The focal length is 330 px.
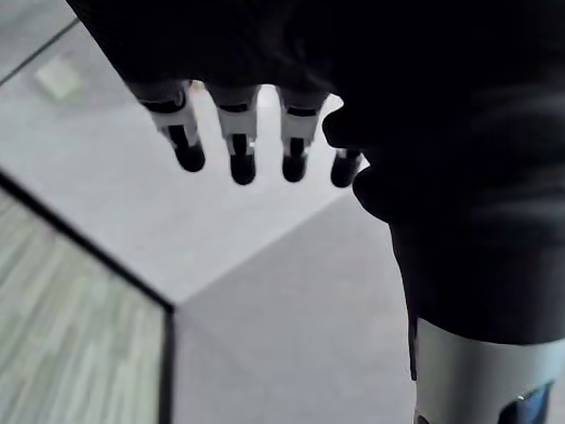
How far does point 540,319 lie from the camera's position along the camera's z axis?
0.061 metres

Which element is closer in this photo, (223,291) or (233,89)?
(233,89)

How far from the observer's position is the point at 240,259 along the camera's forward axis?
4.191 feet

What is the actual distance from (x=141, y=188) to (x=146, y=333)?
50.3cm

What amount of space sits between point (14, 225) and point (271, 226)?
0.794 metres

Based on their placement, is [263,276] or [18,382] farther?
[263,276]

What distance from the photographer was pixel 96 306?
98.0 centimetres

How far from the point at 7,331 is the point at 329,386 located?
2.371 feet

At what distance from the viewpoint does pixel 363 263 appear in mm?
931

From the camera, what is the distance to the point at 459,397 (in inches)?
3.20

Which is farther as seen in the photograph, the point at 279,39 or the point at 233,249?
the point at 233,249

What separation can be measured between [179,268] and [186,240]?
0.127 m

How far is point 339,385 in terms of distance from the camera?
0.700 meters

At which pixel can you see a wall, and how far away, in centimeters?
[273,346], 86.6 centimeters

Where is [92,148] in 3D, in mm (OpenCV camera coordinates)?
(-557, -184, 967)

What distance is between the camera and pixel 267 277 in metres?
1.095

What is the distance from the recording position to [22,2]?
2.610 feet

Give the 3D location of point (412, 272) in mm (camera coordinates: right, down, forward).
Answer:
(28, 13, 72)
